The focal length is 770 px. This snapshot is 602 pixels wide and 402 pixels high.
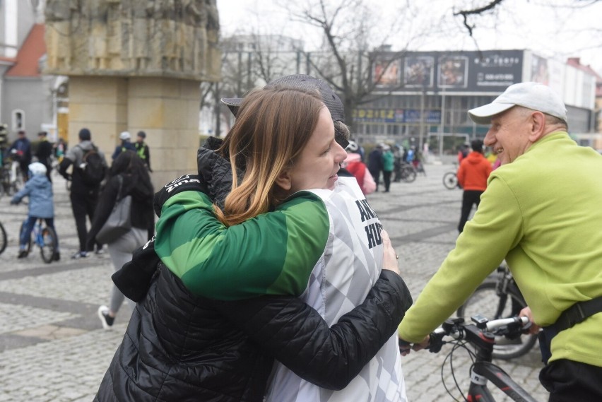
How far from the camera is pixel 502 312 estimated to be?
22.1 feet

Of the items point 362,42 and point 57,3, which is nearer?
point 57,3

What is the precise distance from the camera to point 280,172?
1844 mm

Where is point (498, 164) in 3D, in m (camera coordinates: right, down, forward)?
(3.07, -0.57, 12.04)

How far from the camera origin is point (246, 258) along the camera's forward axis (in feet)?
5.54

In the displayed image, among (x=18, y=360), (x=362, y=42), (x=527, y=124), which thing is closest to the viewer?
(x=527, y=124)

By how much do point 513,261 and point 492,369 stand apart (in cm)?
77

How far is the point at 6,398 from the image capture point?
5293 millimetres

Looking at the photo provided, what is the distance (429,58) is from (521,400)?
235 feet

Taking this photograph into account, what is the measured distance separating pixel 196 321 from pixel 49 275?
907 centimetres

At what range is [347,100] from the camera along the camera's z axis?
31656 mm

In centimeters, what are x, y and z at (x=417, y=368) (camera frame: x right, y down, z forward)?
(93, 134, 620)

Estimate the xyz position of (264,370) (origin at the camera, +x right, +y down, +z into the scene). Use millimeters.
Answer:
(-88, 411, 1876)

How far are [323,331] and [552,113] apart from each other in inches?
60.8

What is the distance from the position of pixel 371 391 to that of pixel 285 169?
0.60 m

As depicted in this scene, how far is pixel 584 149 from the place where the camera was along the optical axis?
9.21 feet

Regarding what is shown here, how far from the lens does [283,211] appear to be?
1762 millimetres

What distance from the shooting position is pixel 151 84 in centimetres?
1878

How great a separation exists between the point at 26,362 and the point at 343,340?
5.08 meters

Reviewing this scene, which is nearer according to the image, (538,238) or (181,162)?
(538,238)

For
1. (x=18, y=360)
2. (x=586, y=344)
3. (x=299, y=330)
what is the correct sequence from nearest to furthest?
(x=299, y=330) → (x=586, y=344) → (x=18, y=360)

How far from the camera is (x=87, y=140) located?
1309 cm
